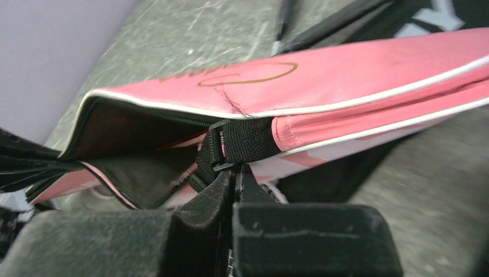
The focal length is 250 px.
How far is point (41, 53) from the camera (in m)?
0.609
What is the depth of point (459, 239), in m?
0.244
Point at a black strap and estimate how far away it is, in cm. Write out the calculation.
Location: (245, 135)
Edges: (222, 121), (241, 162)
Size in pixels = √((241 - 222)² + (162 - 121)²) = 45 px
Physical size ≈ 2.6 cm
Distance from the camera = focal length × physical size / size in pixels = 250 × 2.6 / 45 = 14.4 cm
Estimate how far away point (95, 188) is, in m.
0.507
